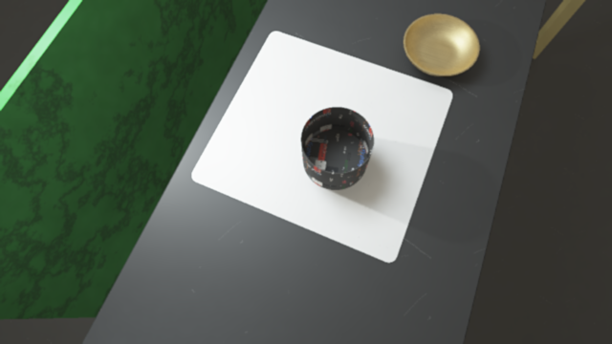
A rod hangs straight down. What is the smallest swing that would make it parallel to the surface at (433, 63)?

Around 89°.

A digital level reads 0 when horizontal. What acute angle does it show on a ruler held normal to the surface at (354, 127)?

Around 0°.

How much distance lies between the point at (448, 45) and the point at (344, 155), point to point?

Around 33.2 cm.

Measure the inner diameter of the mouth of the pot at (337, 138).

Around 12.0 cm.

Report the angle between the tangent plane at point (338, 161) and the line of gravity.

Around 90°.

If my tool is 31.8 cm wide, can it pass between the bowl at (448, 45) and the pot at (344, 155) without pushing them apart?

No.

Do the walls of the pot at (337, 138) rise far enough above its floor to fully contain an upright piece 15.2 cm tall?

No.

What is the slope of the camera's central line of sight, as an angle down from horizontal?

Around 70°.

